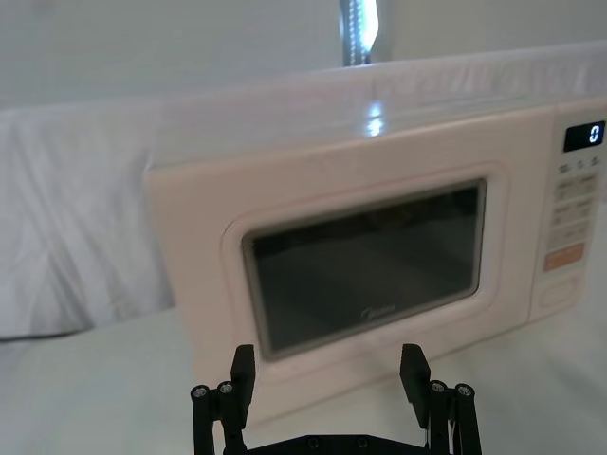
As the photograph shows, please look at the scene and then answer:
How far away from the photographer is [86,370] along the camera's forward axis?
17.80 inches

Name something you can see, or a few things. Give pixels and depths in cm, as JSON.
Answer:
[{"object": "microwave door", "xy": [365, 266], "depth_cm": 32.5}]

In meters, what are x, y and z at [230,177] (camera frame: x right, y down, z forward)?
(-0.050, -0.033, 0.250)

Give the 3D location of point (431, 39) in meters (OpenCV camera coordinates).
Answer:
(0.310, -0.470, 0.932)

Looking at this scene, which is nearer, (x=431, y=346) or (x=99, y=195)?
(x=431, y=346)

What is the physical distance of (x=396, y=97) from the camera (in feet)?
2.148

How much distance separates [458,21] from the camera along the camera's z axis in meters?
0.944

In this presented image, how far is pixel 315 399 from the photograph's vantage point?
35.1cm

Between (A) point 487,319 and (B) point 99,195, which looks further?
(B) point 99,195

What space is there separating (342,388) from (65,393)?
312 millimetres

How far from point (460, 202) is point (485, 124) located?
0.225ft

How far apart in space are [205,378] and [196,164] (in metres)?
0.169

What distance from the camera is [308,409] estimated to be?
357mm

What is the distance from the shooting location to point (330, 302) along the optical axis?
1.066 ft

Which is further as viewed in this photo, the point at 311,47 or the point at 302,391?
the point at 311,47

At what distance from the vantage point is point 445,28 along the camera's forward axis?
36.88 inches

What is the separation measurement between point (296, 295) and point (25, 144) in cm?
44.2

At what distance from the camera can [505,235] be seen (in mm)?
362
